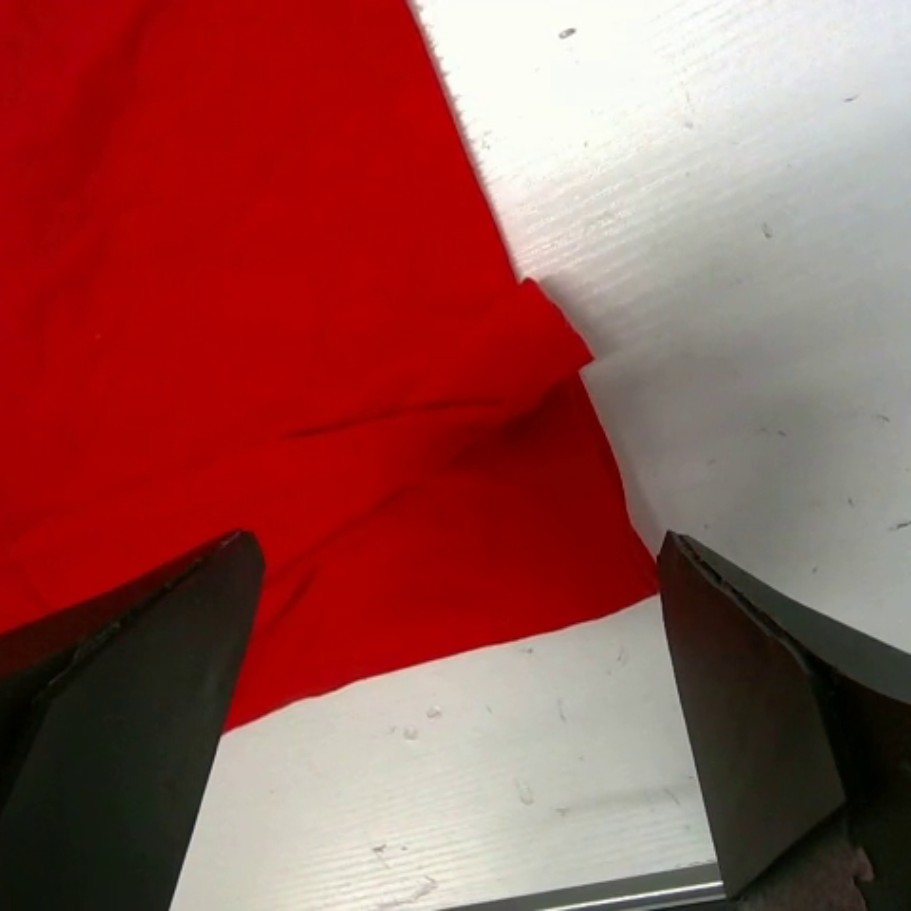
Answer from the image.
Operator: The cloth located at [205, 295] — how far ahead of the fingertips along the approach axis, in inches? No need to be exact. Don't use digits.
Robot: Four inches.
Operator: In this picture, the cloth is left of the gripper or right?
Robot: Left.
